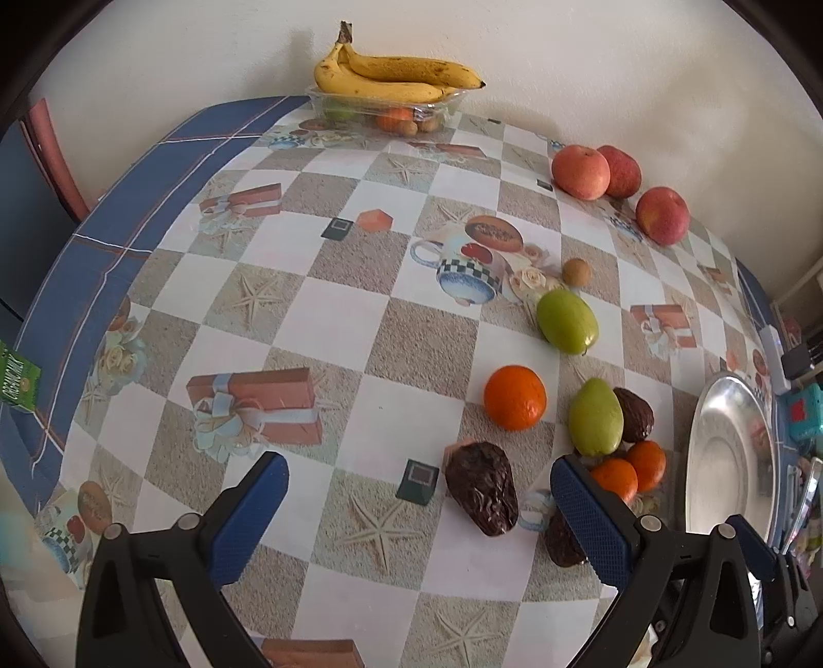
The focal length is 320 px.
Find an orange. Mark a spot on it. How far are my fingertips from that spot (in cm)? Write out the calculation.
Where the fingertips would meet: at (416, 444), depth ≈ 13.1 cm
Orange: at (515, 400), depth ≈ 16.5 cm
Ahead = object depth − fingertip depth = 16.5 − 13.1 = 3.4 cm
Right of the fingertips ≈ 5.4 cm
Down from the fingertips ≈ -1.4 cm
Total distance = √(ahead² + right² + down²) = √(3.4² + 5.4² + (-1.4)²) = 6.5 cm
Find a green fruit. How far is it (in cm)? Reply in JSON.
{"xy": [595, 413], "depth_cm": 16.7}
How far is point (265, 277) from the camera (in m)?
0.213
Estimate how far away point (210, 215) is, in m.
0.232
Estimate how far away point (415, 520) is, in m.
0.162
